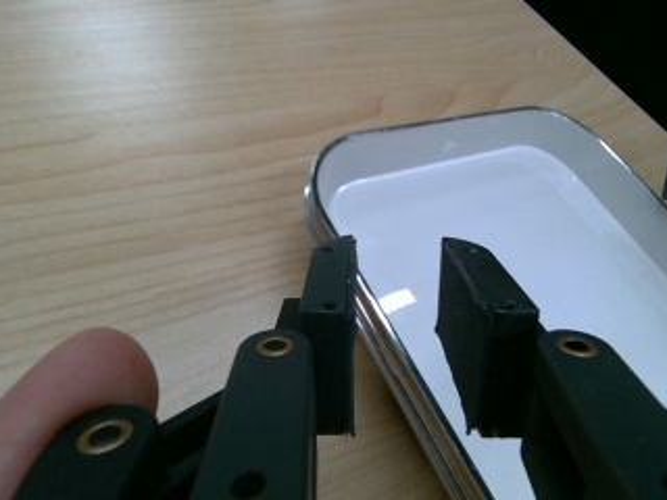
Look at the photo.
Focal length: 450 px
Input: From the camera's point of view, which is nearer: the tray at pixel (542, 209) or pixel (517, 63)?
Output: the tray at pixel (542, 209)
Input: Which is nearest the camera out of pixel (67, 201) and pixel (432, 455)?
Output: pixel (432, 455)
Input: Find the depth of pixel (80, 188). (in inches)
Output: 6.3 in
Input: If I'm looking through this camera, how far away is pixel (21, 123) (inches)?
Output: 6.7 in
